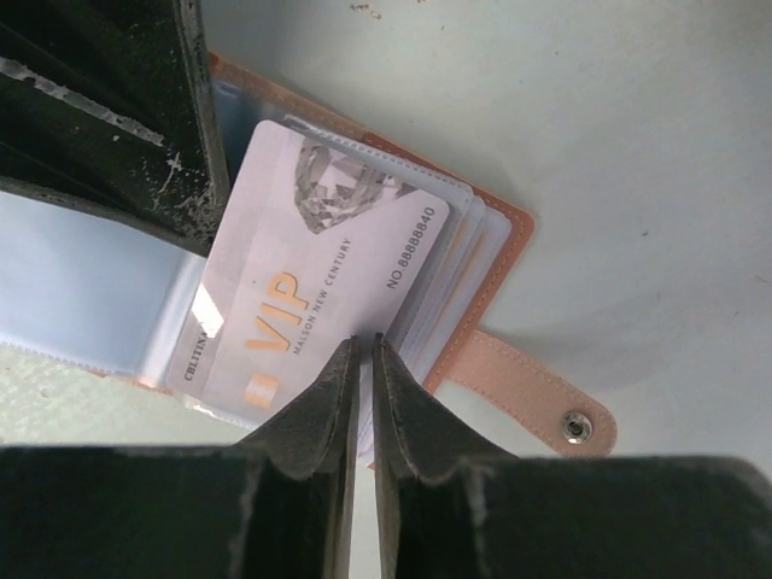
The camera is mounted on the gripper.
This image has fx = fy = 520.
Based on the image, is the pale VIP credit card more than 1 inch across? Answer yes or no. yes
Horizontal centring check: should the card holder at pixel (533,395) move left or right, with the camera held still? left
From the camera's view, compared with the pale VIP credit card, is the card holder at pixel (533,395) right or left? right
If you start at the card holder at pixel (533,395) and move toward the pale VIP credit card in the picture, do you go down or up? up
